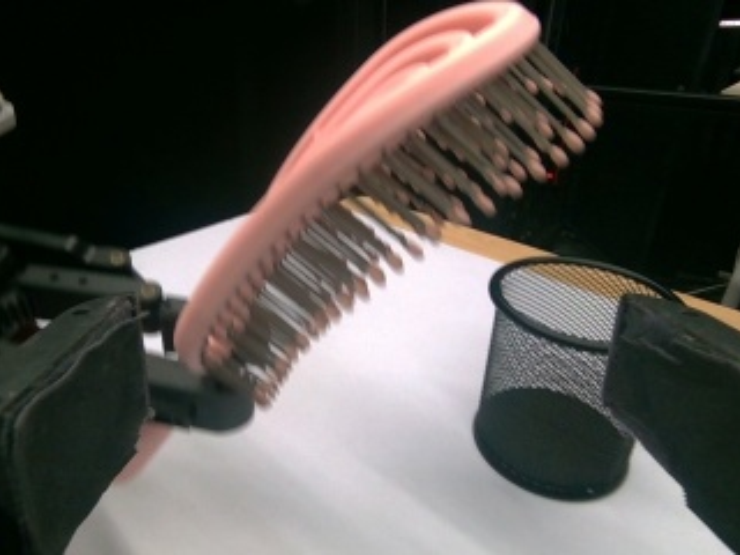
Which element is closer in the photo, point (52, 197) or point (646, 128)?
point (52, 197)

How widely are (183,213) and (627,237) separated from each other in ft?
4.49

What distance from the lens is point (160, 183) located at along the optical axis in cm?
121.2

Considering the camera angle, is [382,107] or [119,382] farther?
[382,107]

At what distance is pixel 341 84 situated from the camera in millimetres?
1437

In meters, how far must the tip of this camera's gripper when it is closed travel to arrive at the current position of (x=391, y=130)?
0.04

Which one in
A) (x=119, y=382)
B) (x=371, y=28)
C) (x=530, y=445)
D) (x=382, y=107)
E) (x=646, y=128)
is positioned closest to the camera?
(x=119, y=382)

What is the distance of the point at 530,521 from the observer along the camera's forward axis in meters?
0.25

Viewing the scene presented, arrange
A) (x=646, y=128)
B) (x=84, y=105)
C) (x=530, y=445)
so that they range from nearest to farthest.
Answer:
(x=530, y=445) < (x=84, y=105) < (x=646, y=128)

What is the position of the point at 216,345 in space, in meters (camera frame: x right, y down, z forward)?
(-0.042, 0.019, 0.135)

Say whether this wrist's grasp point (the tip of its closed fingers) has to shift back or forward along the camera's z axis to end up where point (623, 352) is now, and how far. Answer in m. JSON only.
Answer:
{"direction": "back", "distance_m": 0.026}

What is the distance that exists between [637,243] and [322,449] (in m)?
1.61

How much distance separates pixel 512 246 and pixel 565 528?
369mm

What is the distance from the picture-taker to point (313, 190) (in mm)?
105

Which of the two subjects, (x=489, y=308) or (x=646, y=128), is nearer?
(x=489, y=308)

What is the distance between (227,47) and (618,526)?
50.21 inches

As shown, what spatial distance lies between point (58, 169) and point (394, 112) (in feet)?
3.85

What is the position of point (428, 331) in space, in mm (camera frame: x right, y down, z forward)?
(45, 42, 398)

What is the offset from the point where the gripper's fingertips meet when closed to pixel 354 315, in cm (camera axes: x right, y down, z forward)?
(-1.3, 2.5, 30.1)

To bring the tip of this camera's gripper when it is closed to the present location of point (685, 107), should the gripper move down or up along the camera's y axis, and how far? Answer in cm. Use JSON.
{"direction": "up", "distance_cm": 31.6}

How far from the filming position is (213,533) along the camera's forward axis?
0.23 meters

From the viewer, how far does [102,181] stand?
43.72 inches

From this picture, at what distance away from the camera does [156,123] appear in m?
1.16

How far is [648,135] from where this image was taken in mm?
1568

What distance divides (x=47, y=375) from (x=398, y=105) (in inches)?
2.99

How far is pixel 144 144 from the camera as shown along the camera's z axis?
3.778 ft

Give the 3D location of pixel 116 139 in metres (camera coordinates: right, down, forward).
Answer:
(-0.578, -0.315, 1.101)
